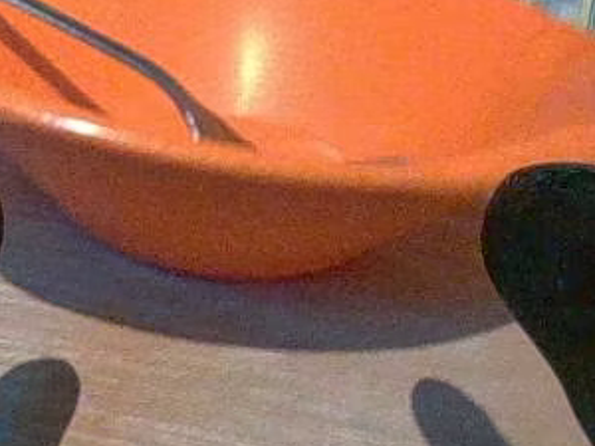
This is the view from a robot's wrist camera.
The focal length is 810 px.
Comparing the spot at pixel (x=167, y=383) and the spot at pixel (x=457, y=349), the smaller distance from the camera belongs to the spot at pixel (x=167, y=383).
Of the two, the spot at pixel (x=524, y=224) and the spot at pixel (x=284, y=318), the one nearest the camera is the spot at pixel (x=524, y=224).
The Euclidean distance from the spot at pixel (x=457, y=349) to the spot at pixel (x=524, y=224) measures 86 millimeters.
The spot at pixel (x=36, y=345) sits 156 millimeters from the camera.
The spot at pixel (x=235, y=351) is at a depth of 166 millimeters.
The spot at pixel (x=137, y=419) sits 145 millimeters from the camera.
